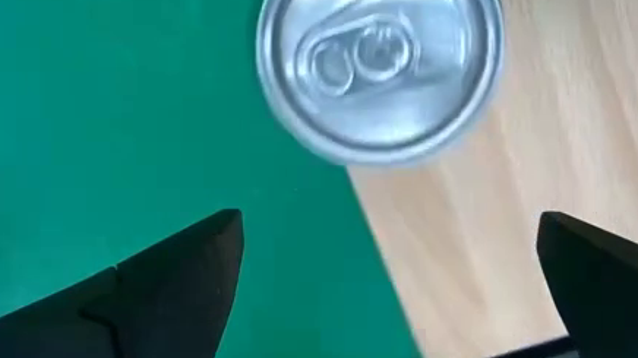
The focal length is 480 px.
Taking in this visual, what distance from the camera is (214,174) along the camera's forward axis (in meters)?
0.27

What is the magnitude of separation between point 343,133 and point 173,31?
19.3cm

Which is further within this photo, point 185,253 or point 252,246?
point 252,246

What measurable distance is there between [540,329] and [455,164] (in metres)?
0.12

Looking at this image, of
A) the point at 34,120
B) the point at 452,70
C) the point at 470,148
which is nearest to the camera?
the point at 452,70

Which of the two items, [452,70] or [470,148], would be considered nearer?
[452,70]

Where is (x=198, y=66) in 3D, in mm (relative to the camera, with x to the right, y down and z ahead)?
(-68, -64, 270)

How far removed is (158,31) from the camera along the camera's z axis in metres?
0.27

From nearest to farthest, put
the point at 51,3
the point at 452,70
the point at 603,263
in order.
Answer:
the point at 603,263 < the point at 452,70 < the point at 51,3

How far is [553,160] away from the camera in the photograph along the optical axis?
0.24 metres

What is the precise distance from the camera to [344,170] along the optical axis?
0.837ft

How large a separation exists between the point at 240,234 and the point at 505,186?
179 mm

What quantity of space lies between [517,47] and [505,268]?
12.4 cm

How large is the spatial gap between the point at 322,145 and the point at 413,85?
24 mm

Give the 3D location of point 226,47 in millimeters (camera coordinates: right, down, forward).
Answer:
(-52, -74, 266)

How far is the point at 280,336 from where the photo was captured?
0.30 meters

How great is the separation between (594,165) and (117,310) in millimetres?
242

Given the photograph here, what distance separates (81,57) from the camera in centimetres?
27.4

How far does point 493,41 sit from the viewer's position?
10.0 cm

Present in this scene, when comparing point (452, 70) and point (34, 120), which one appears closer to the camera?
point (452, 70)

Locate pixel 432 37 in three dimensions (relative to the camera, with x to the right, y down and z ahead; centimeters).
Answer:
(2.5, -3.1, 10.0)

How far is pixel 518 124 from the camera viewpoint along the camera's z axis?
0.754 feet

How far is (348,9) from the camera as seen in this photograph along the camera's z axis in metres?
0.10
